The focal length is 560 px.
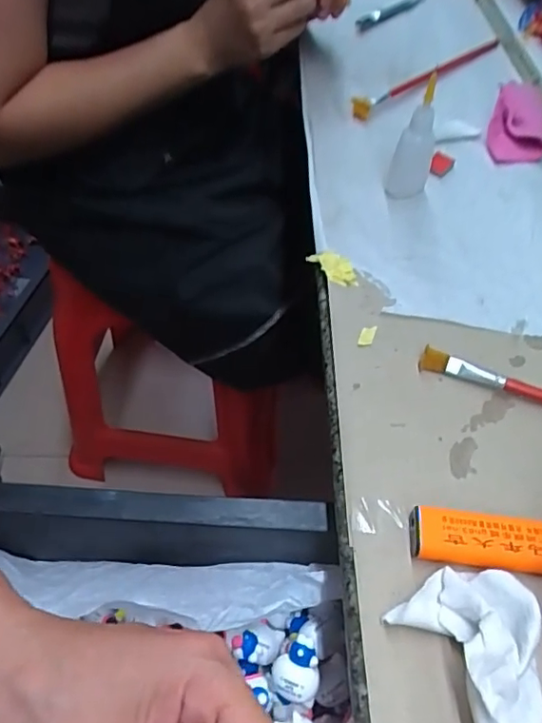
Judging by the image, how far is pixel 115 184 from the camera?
1.897 ft

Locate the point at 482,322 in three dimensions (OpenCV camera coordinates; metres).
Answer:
(0.135, -0.025, 0.359)

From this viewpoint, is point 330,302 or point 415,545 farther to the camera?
point 330,302

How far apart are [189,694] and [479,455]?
193 millimetres

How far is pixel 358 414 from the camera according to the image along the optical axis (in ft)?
1.023

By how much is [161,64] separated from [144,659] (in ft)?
1.654

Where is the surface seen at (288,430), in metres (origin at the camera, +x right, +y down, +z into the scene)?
(0.032, 0.127, 1.032)

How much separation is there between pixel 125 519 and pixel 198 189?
0.400 meters

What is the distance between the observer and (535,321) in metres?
0.362

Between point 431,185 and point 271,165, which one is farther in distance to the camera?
point 271,165

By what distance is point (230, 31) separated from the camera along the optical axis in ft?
1.620

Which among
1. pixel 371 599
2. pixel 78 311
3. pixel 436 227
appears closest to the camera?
pixel 371 599

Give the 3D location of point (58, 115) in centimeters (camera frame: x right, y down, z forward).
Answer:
(-19.6, -22.6, 51.8)

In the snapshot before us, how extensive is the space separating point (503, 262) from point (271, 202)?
0.288 meters

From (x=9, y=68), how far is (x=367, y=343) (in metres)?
0.375

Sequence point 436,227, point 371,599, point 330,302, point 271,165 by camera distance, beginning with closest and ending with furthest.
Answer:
point 371,599
point 330,302
point 436,227
point 271,165

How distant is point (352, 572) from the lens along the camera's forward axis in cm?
26.2

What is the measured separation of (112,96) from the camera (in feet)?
1.739

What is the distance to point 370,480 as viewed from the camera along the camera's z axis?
288mm

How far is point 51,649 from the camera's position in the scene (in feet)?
0.611

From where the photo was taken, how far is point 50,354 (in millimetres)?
1091

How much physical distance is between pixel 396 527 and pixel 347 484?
3.2 cm
